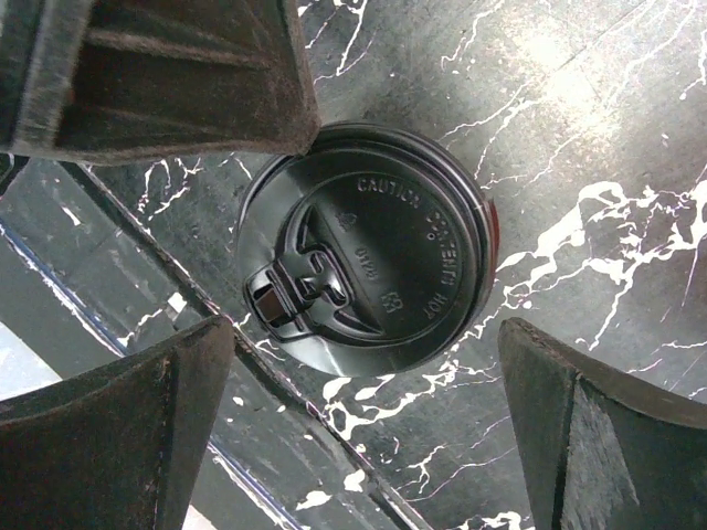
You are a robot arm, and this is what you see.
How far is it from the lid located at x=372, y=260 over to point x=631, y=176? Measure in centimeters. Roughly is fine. 15 cm
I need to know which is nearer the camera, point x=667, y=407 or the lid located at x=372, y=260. point x=667, y=407
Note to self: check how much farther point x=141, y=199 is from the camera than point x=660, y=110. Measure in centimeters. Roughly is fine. 7 cm
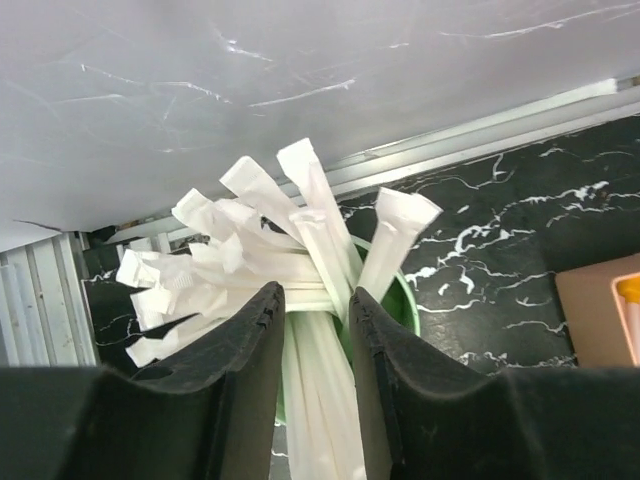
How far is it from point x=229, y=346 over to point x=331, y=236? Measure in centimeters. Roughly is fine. 10 cm
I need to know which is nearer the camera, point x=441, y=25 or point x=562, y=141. point x=441, y=25
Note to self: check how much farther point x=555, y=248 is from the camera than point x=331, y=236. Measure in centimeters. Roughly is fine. 17 cm
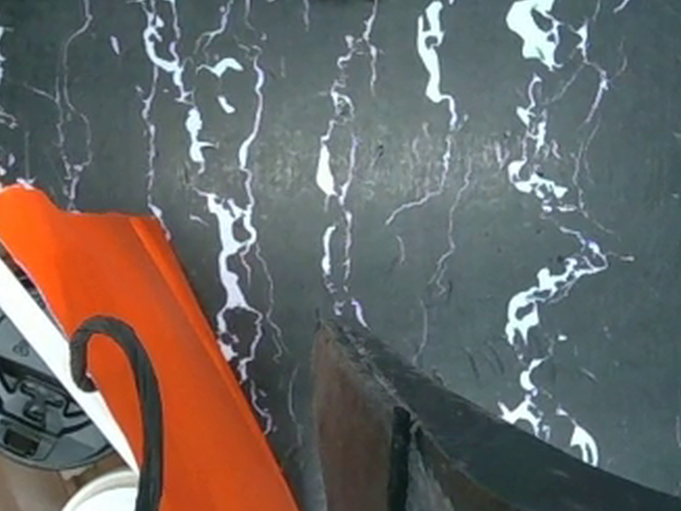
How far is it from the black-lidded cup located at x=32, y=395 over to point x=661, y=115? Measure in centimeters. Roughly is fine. 34 cm
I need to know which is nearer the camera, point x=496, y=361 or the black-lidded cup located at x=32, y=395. the black-lidded cup located at x=32, y=395
